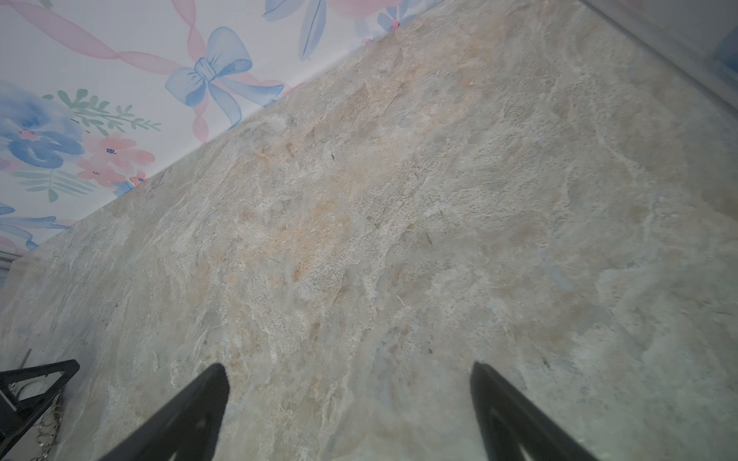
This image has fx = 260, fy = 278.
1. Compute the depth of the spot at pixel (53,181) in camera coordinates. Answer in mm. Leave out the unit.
488
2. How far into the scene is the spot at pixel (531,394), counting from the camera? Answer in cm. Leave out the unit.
17.9
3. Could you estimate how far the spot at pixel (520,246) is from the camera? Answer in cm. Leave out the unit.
21.4
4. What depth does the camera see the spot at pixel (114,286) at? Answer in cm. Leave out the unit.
41.1
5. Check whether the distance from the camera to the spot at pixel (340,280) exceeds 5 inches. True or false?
true
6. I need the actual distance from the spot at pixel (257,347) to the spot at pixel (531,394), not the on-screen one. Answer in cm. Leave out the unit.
24.3
